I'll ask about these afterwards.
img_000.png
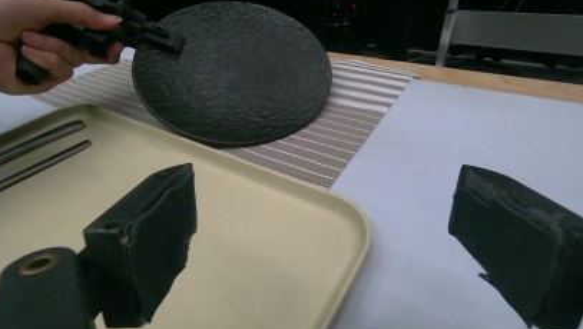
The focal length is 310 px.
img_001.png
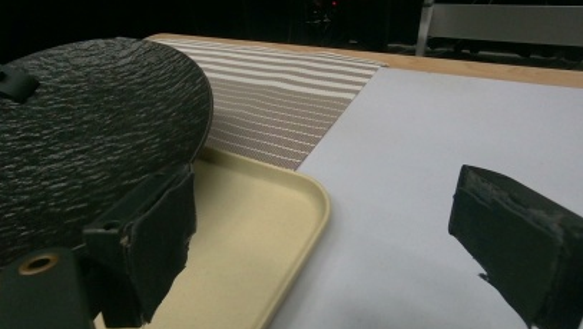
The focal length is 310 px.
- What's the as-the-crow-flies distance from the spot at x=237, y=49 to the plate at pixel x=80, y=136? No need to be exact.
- Somewhere around 313 mm.
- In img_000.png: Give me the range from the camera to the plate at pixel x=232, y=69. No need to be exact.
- It's 344 mm away.
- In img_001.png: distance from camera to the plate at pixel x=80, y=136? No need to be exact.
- The depth is 235 mm.
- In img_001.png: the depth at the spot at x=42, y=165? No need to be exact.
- The camera is 220 mm from the spot at x=42, y=165.
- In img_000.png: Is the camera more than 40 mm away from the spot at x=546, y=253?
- yes
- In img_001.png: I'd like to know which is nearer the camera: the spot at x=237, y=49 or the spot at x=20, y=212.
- the spot at x=20, y=212
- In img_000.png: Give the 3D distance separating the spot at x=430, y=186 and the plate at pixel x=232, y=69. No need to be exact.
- Approximately 237 mm.
